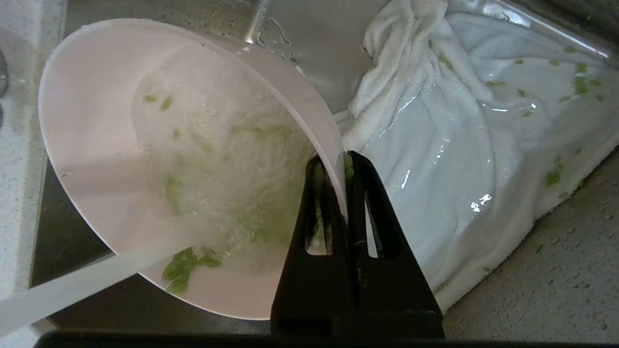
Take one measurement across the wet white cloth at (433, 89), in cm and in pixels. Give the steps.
True size ~ 25.1 cm
Opposite edges: (369, 24), (551, 209)
Apparent size = sqrt((551 - 369)**2 + (209 - 24)**2) = 260 px
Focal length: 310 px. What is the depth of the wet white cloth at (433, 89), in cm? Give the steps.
Distance from the camera = focal length * true size / apparent size = 310 * 25.1 / 260 = 29.9 cm
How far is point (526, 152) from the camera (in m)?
0.290
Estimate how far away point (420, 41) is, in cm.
29.2
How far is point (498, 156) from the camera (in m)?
0.300
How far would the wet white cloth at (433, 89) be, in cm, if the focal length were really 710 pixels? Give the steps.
Distance from the camera = focal length * true size / apparent size = 710 * 25.1 / 260 = 68.5 cm
